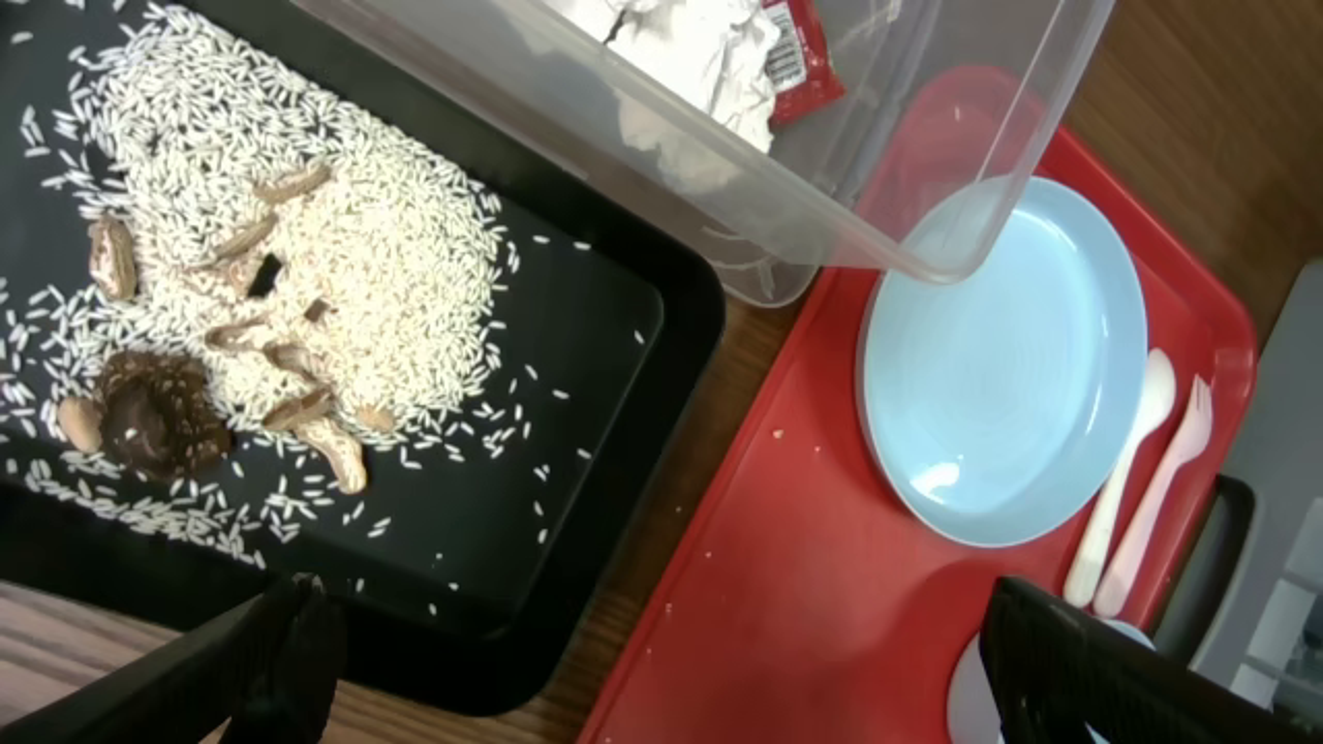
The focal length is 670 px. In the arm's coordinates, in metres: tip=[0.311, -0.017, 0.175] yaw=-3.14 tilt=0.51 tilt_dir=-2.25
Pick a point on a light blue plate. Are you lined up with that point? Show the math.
Light blue plate: pixel (1003, 354)
Going straight down, the gripper lands at: (505, 427)
Gap right in the picture ≈ 0.256 m
Gap up in the picture ≈ 0.030 m
Picture right, in the arm's axes = (cos(yaw), sin(yaw)) = (cos(-3.14), sin(-3.14)) = (-1.000, -0.002)
Picture up, in the arm's axes = (-sin(yaw), cos(yaw)) = (0.002, -1.000)
Move = gap right × picture right + gap up × picture up = 0.256 × (-1.000, -0.002) + 0.030 × (0.002, -1.000) = (-0.256, -0.031) m
Goal = tip + move = (0.311, -0.017) + (-0.256, -0.031) = (0.055, -0.048) m
Length of the move = √((-0.256)² + (-0.031)²) = 0.258 m
Lined up (within 0.02 m)? 0.258 ≥ 0.02, so no
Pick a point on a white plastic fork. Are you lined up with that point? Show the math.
White plastic fork: pixel (1195, 424)
Going straight down, the gripper lands at: (505, 427)
Gap right in the picture ≈ 0.405 m
Gap up in the picture ≈ -0.013 m
Picture right, in the arm's axes = (cos(yaw), sin(yaw)) = (cos(-3.14), sin(-3.14)) = (-1.000, -0.002)
Picture up, in the arm's axes = (-sin(yaw), cos(yaw)) = (0.002, -1.000)
Move = gap right × picture right + gap up × picture up = 0.405 × (-1.000, -0.002) + (-0.013) × (0.002, -1.000) = (-0.405, 0.012) m
Goal = tip + move = (0.311, -0.017) + (-0.405, 0.012) = (-0.094, -0.005) m
Length of the move = √((-0.405)² + 0.012²) = 0.405 m
Lined up (within 0.02 m)? 0.405 ≥ 0.02, so no
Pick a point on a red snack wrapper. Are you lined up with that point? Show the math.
Red snack wrapper: pixel (801, 73)
Going straight down, the gripper lands at: (505, 427)
Gap right in the picture ≈ 0.120 m
Gap up in the picture ≈ 0.150 m
Picture right, in the arm's axes = (cos(yaw), sin(yaw)) = (cos(-3.14), sin(-3.14)) = (-1.000, -0.002)
Picture up, in the arm's axes = (-sin(yaw), cos(yaw)) = (0.002, -1.000)
Move = gap right × picture right + gap up × picture up = 0.120 × (-1.000, -0.002) + 0.150 × (0.002, -1.000) = (-0.120, -0.150) m
Goal = tip + move = (0.311, -0.017) + (-0.120, -0.150) = (0.191, -0.167) m
Length of the move = √((-0.120)² + (-0.150)²) = 0.192 m
Lined up (within 0.02 m)? 0.192 ≥ 0.02, so no
